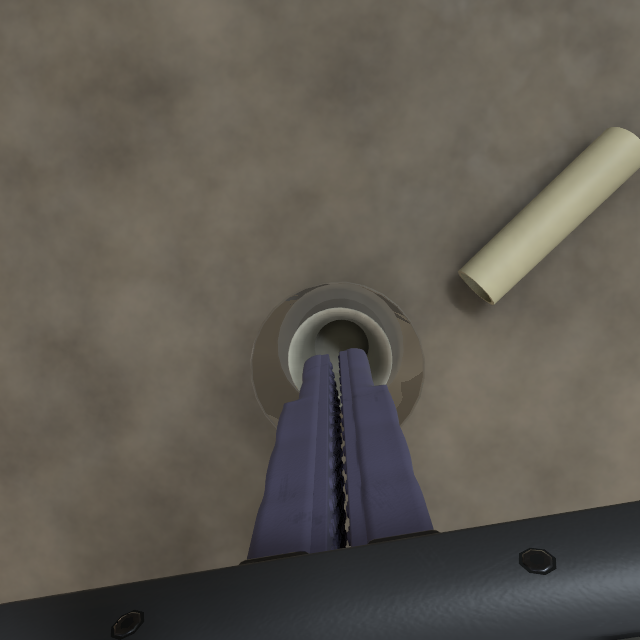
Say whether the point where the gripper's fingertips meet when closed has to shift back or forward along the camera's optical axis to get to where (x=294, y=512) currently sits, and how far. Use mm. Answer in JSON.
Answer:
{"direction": "back", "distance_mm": 105}

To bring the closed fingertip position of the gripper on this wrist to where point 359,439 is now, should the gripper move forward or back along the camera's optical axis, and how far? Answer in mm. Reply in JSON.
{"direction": "back", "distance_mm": 81}

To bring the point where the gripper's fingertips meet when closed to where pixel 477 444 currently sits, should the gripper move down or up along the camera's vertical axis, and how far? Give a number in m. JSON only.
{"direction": "down", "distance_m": 0.055}

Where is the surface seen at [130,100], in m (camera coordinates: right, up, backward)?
(-0.121, 0.140, -0.300)

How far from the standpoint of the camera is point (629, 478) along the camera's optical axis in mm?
299

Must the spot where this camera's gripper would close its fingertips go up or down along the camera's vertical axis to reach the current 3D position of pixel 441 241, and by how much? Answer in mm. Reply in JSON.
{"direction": "up", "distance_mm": 74}

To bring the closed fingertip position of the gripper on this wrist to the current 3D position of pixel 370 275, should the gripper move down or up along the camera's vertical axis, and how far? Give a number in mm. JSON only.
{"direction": "up", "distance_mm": 53}

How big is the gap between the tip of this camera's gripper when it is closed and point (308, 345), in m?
0.08

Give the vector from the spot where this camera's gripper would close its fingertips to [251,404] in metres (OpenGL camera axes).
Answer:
(-0.054, -0.031, -0.104)

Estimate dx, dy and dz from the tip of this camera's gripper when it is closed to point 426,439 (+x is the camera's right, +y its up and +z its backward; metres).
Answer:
(0.061, -0.052, -0.099)

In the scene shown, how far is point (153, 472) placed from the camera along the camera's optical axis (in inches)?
12.57

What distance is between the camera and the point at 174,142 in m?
0.30

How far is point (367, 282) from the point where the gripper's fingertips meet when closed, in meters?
0.11

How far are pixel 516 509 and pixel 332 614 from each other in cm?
28.6

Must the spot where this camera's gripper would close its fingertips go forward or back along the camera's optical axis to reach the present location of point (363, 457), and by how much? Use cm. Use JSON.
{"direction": "back", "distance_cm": 9.0}

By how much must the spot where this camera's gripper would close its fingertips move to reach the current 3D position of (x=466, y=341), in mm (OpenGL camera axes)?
(85, 12, -92)

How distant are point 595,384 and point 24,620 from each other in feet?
1.02

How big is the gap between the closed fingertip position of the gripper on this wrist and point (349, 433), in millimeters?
75

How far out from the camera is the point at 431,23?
0.28 meters

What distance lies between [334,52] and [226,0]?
7.5 centimetres
